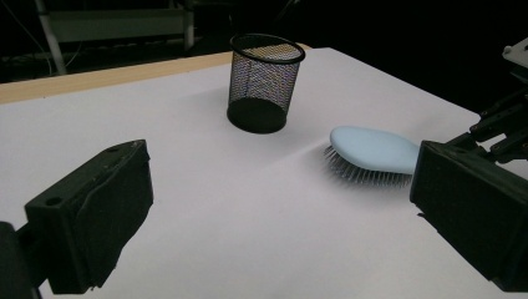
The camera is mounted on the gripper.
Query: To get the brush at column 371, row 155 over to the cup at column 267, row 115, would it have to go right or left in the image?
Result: left
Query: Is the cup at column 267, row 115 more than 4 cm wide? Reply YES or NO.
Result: YES
